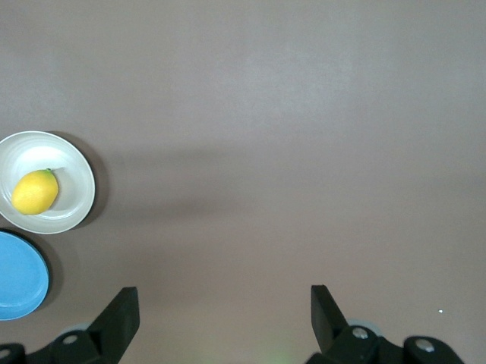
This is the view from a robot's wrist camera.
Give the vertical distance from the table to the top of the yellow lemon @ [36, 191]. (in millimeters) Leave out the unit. 64
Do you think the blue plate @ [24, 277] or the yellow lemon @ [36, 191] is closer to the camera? yellow lemon
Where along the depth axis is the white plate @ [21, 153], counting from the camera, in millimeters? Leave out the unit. 544
